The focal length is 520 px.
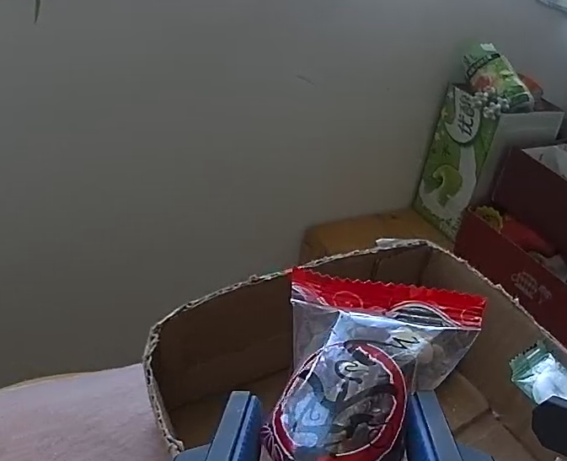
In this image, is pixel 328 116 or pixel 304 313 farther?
pixel 328 116

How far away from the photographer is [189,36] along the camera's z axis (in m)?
0.564

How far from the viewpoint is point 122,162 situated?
1.992 feet

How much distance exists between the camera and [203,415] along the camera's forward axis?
235 mm

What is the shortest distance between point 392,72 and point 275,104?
0.187 meters

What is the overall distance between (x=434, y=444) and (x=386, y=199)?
31.67 inches

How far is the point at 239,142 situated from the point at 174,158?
90mm

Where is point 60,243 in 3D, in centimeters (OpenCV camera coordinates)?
(-28.6, 1.2, 62.0)

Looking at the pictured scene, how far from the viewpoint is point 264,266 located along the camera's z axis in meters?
0.826

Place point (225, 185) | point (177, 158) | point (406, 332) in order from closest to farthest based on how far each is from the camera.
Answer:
point (406, 332) < point (177, 158) < point (225, 185)

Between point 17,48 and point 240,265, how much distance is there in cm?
46.2

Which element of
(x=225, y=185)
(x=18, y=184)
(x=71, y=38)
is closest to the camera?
(x=71, y=38)

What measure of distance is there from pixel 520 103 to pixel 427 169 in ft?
0.679

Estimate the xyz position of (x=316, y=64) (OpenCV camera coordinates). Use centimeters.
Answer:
(4.0, -21.9, 65.9)

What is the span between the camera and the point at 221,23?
22.49 inches

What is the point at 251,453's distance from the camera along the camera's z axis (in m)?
0.096

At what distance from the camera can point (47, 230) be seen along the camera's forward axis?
1.977 ft

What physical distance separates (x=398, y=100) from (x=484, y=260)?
0.280 meters

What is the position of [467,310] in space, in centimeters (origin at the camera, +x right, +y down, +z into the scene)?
(4.6, 2.0, 12.4)

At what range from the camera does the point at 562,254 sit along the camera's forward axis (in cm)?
69.9

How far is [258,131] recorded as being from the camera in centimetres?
67.8

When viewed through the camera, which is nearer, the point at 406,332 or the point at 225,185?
the point at 406,332

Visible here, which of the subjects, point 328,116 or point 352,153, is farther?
point 352,153
